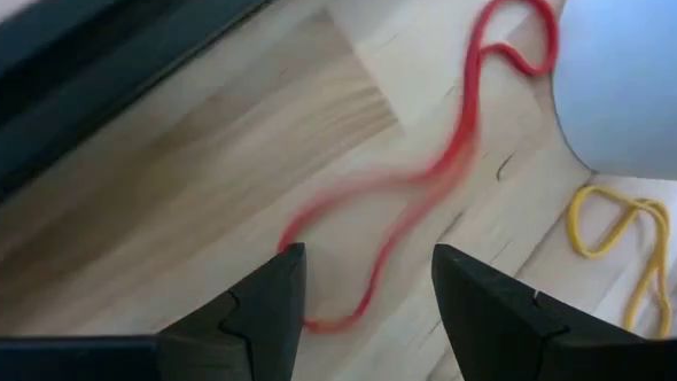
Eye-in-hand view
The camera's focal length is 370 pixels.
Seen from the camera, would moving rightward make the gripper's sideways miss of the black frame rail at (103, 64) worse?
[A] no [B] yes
[B] yes

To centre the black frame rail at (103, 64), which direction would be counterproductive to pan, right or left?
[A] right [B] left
[A] right

